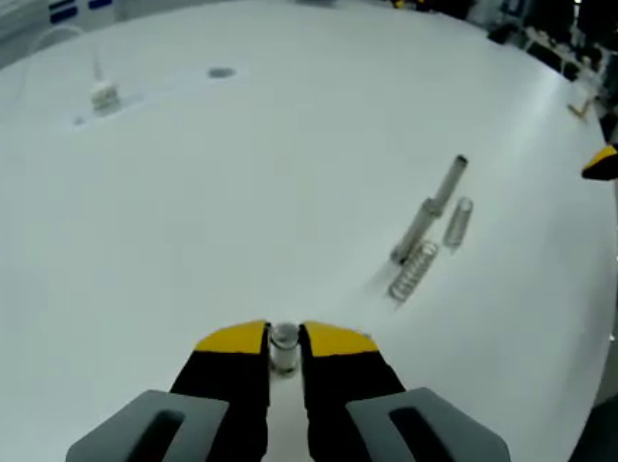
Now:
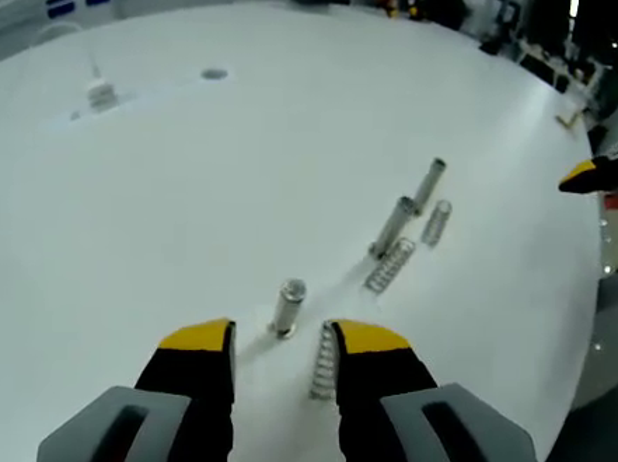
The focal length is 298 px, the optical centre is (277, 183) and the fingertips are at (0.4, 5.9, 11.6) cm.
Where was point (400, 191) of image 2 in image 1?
[419, 190]
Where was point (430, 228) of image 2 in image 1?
[453, 229]
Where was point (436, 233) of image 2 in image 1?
[459, 233]
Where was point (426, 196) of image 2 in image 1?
[448, 195]
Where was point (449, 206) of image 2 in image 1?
[470, 204]
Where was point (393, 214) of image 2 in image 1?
[416, 218]
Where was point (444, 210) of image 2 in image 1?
[466, 209]
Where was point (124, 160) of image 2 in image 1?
[130, 165]
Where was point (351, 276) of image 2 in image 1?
[372, 284]
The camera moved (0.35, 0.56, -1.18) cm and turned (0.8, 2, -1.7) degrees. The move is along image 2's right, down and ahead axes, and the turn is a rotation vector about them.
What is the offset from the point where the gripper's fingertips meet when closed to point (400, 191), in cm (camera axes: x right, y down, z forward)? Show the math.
Same point in image 1: (419, 190)
Lens distortion: small
Without the rotation = (419, 190) rotated by (-0.8, -2, 1.7) degrees = (406, 198)
Shift in y = 198 − 191 = 7 px, too small to triangulate
Depth by eye ≈ 27.2 cm
Right of the camera ≈ 11.8 cm
Down from the camera ≈ 0.8 cm
From the fingertips = (right, down, depth) − fingertips = (11.8, 0.8, 27.2) − (0.4, 5.9, 11.6) = (11.4, -5.1, 15.6) cm
Is that point where the fingertips would close? no
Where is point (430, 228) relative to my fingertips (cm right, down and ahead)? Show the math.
Same point in image 1: (453, 229)
Lens distortion: too large to triangulate
Depth by eye ≈ 22.9 cm
Right of the camera ≈ 13.1 cm
Down from the camera ≈ 3.9 cm
From the fingertips = (right, down, depth) − fingertips = (13.1, 3.9, 22.9) − (0.4, 5.9, 11.6) = (12.7, -2.0, 11.3) cm
Is that point where the fingertips would close? no
